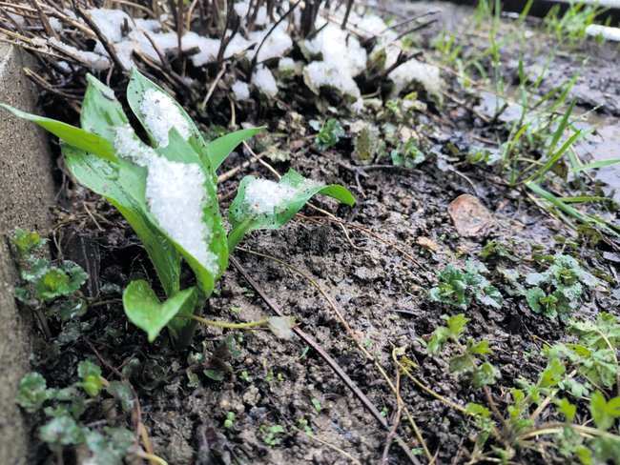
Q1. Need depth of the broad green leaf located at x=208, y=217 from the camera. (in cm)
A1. 37.4

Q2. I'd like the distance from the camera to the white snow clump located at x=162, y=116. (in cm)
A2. 40.8

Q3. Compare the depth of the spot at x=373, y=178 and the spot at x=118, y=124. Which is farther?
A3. spot at x=373, y=178

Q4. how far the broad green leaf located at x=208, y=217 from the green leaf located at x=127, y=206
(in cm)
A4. 4.7

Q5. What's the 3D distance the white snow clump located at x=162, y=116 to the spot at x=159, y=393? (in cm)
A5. 14.7

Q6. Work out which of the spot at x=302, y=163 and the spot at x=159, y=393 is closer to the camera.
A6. spot at x=159, y=393

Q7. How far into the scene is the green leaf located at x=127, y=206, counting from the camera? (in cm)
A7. 39.0

